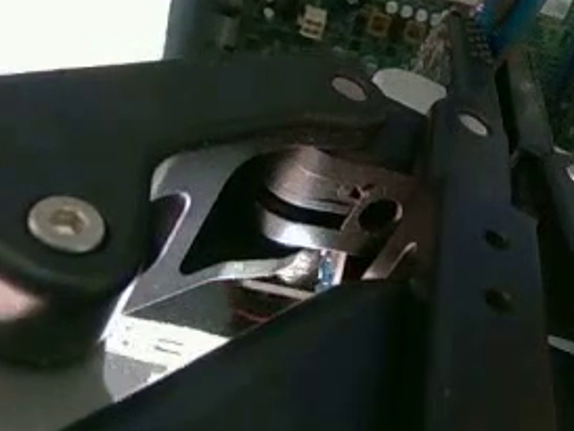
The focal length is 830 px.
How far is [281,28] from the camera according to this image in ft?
1.32

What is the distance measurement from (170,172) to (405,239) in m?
0.03

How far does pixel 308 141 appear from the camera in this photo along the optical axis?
10.9 centimetres

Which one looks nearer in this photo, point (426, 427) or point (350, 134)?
point (426, 427)

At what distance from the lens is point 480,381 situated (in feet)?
0.24

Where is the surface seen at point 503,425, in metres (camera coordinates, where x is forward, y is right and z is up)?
(0.070, 0.018, -0.018)

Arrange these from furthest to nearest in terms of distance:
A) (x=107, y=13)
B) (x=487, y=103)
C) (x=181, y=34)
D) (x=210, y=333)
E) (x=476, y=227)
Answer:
(x=210, y=333) → (x=181, y=34) → (x=107, y=13) → (x=487, y=103) → (x=476, y=227)

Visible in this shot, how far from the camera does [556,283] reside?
4.18 inches

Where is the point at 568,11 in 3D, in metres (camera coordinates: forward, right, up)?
(0.375, 0.134, 0.097)

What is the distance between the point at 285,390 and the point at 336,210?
0.04m

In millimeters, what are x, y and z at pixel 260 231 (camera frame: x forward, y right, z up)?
(116, -3, -2)

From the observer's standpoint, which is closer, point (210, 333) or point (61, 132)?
point (61, 132)

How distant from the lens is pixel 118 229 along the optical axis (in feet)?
0.27

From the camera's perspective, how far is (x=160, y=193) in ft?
0.32

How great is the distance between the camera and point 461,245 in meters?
0.09

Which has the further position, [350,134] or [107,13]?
[107,13]

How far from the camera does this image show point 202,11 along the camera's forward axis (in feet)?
1.11

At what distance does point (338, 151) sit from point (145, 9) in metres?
0.15

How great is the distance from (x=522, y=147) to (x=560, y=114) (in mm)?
276

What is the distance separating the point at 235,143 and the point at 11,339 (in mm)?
34

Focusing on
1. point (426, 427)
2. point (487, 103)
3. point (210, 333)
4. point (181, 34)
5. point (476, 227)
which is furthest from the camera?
point (210, 333)

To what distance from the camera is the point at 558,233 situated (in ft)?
0.36

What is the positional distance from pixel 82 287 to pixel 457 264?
0.123 feet
